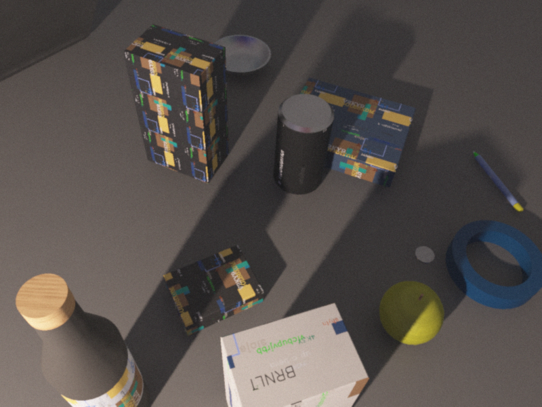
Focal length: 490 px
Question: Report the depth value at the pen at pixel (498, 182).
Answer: 26.3 inches from the camera.

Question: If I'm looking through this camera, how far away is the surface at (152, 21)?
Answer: 34.5 inches.

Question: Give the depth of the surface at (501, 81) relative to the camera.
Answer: I'd say 32.2 inches.

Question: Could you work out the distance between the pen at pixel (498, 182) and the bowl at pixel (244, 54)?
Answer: About 17.6 inches, straight-line.

